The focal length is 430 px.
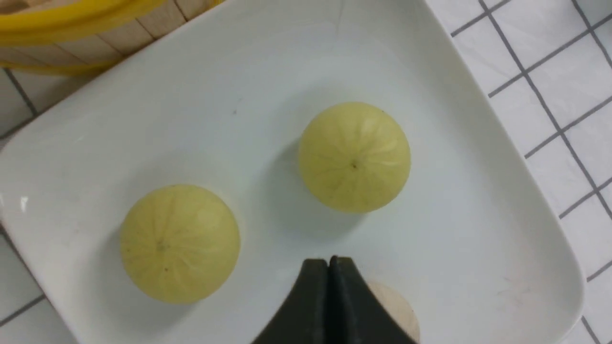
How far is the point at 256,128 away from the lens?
234 millimetres

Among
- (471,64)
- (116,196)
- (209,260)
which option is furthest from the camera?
(471,64)

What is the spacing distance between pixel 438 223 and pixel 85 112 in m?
0.20

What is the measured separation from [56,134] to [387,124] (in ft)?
0.53

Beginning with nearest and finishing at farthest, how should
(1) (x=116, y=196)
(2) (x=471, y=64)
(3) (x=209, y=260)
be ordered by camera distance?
(3) (x=209, y=260), (1) (x=116, y=196), (2) (x=471, y=64)

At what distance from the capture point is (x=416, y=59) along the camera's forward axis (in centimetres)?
23.6

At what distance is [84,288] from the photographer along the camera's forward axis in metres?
0.22

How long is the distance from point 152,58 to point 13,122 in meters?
0.08

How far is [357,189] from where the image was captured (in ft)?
0.67

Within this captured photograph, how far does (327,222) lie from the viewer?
23.7 centimetres

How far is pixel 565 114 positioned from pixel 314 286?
0.752ft

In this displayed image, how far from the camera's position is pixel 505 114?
0.25 meters

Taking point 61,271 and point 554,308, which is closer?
point 61,271

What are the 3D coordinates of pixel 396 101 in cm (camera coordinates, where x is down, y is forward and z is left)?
(-4.2, 24.0, -4.9)

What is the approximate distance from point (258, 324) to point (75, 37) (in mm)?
165

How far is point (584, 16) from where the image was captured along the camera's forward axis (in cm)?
25.9

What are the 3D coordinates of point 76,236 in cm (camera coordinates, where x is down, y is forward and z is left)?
(3.1, 22.3, 11.9)

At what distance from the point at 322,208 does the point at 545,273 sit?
0.427 ft

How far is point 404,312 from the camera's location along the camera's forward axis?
9.41 inches

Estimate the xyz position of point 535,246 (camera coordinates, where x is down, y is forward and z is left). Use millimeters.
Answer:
(39, 243, -127)

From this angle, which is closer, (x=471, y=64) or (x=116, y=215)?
(x=116, y=215)

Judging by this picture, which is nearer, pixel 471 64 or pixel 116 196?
pixel 116 196

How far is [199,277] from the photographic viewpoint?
19.7 centimetres
